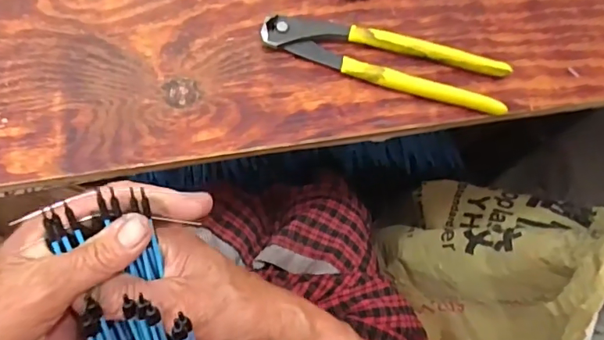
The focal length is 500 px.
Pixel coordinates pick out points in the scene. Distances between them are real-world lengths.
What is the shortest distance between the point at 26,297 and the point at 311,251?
380 mm

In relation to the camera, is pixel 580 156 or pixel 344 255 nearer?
pixel 344 255

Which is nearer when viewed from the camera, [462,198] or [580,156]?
[462,198]

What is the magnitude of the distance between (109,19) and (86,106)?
86 millimetres

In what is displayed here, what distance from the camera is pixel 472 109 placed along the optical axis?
1.337ft

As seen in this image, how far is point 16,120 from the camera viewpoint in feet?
1.257

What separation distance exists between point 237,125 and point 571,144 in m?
0.906

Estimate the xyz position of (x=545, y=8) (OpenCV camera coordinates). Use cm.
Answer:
(22.1, -14.7, 45.8)

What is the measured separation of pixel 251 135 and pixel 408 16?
180 millimetres

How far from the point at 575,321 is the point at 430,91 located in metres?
0.252

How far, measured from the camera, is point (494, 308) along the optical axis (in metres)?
0.750

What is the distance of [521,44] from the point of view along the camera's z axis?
442 mm

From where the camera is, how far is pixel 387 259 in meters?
0.856

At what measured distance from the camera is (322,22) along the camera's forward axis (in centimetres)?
42.3

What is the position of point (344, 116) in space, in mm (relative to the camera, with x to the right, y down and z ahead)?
(33, -43, 399)

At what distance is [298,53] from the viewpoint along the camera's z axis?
41.6 centimetres

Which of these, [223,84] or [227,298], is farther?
[223,84]

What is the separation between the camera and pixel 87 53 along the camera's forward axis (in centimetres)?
40.9

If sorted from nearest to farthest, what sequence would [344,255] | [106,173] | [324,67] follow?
[106,173]
[324,67]
[344,255]

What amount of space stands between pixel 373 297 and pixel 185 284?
32.0 cm

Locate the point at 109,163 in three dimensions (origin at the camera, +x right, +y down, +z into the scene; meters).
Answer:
(-0.147, -0.005, 0.374)

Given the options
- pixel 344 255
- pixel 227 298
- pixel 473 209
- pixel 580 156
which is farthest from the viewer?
pixel 580 156

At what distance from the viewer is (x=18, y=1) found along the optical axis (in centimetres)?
42.5
